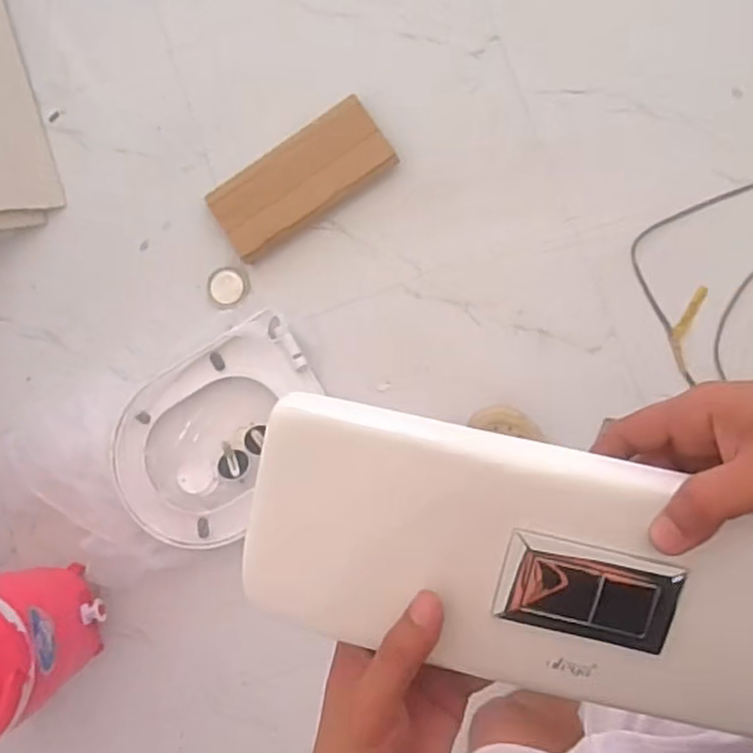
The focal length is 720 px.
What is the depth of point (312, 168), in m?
1.325
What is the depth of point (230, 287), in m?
1.359
